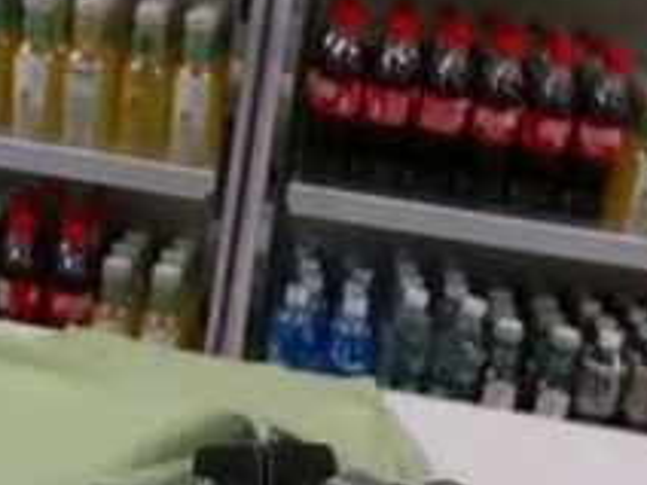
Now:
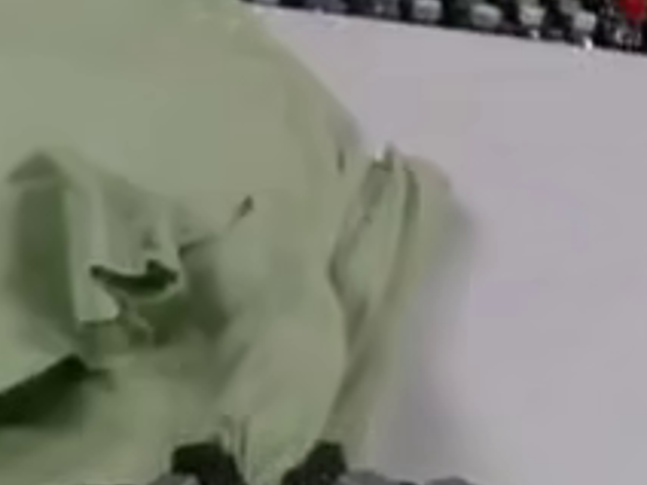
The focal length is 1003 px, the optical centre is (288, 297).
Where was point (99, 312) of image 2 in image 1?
out of view
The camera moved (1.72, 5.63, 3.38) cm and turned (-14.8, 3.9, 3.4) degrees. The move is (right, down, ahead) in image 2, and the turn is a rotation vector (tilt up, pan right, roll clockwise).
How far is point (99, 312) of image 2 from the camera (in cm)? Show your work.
Match in image 1: out of view, so can't triangulate
Estimated depth: about 27.0 cm
